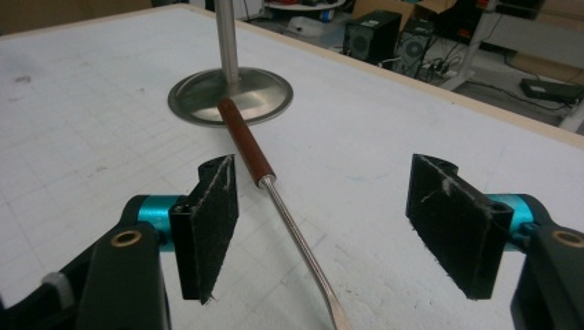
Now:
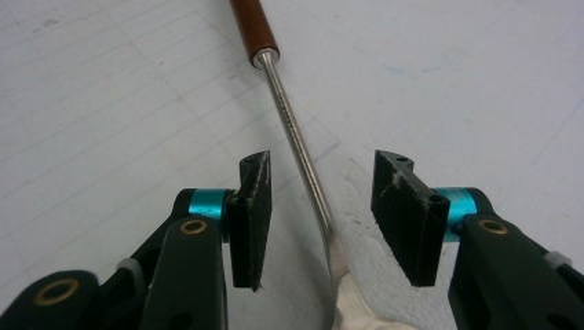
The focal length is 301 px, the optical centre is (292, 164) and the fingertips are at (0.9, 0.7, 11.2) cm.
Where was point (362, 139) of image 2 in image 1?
[342, 230]
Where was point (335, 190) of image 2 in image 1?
[329, 269]
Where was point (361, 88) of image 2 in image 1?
[335, 194]
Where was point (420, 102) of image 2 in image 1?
[378, 199]
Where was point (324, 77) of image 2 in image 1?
[307, 189]
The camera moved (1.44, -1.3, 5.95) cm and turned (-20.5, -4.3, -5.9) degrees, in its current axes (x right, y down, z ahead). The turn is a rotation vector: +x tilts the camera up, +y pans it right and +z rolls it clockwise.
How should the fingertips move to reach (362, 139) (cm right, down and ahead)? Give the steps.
In image 1: (342, 230)
Lens distortion: small, but there's too little parallax to triangulate reliably
Estimated depth ≈ 15.6 cm
Right of the camera = (x - centre x) × depth / focal length = (362 - 292) × 15.6 / 301 = 3.6 cm
Down from the camera = (y - centre y) × depth / focal length = (139 - 164) × 15.6 / 301 = -1.3 cm
Offset = (right, down, depth) - fingertips = (3.6, -1.3, 15.6) - (0.9, 0.7, 11.2) = (2.7, -2.0, 4.4) cm
Would the fingertips close on that exact spot? no
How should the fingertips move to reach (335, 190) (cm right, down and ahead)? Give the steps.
In image 1: (329, 269)
Lens distortion: small
Without the rotation = (329, 269) rotated by (20.5, 4.3, 5.9) degrees = (344, 162)
Disparity in y = 162 - 190 = -28 px
Pixels from centre = 162 - 164 = -2 px
Depth = (focal length × move down - pixels from centre × move ahead) / disparity = (301 × (-1.3) - (-2) × 5.95) / (-28) = (-391.3 - (-11.9)) / (-28) = -379.4 / (-28) = 13.5 cm
Right of the camera = (x - centre x) × depth / focal length = (335 - 292) × 13.5 / 301 = 1.9 cm
Down from the camera = (y - centre y) × depth / focal length = (190 - 164) × 13.5 / 301 = 1.2 cm
Offset = (right, down, depth) - fingertips = (1.9, 1.2, 13.5) - (0.9, 0.7, 11.2) = (1.0, 0.5, 2.3) cm
Would the fingertips close on that exact spot? no
